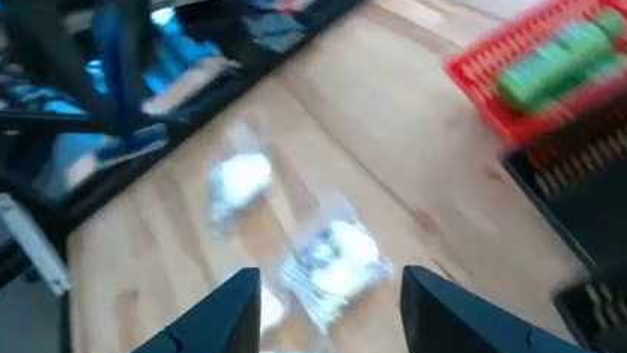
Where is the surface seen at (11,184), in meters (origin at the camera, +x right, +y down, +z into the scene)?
(-0.393, 0.009, 0.622)

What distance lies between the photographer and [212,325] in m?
0.074

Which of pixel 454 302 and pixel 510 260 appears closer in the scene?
pixel 454 302

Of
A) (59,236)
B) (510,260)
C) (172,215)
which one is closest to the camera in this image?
(510,260)

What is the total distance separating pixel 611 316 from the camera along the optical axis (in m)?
0.285

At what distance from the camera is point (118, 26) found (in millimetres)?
255

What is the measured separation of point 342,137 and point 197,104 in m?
0.260

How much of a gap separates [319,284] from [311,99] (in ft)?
0.920

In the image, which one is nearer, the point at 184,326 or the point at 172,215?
the point at 184,326

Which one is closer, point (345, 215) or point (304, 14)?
point (345, 215)

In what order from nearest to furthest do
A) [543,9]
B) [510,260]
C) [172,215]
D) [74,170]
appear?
[510,260], [543,9], [172,215], [74,170]

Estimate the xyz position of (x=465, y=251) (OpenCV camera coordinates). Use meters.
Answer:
(0.116, 0.058, 0.378)

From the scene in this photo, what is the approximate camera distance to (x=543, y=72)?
38.9 cm

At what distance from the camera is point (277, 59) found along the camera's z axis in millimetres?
689

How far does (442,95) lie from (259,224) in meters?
0.226

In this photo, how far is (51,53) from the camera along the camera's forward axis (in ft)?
0.811

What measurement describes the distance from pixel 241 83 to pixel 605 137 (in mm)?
462

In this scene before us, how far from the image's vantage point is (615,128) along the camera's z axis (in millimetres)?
352

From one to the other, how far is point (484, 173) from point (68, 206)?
57.5cm

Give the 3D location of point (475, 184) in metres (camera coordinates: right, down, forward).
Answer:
(0.134, 0.007, 0.414)

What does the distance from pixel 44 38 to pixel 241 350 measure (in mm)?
230

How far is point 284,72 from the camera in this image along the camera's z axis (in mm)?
679

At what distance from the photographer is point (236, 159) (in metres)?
0.561
